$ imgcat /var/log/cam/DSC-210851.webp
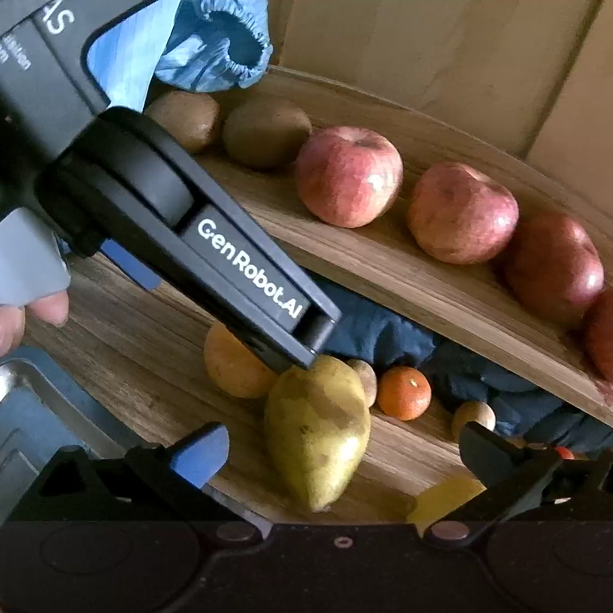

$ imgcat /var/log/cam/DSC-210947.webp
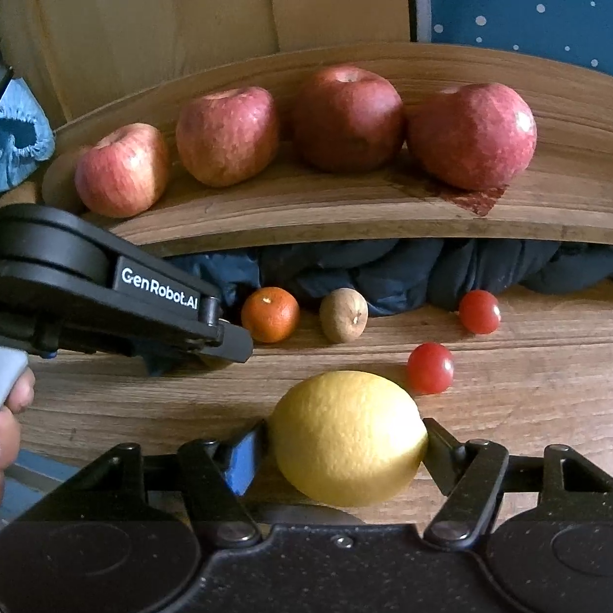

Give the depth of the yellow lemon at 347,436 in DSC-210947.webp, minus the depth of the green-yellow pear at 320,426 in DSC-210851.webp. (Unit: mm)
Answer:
-44 millimeters
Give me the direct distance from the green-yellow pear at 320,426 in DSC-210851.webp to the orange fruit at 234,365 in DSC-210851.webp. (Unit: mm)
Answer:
about 58 millimeters
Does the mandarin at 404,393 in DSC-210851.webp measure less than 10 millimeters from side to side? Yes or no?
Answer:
no
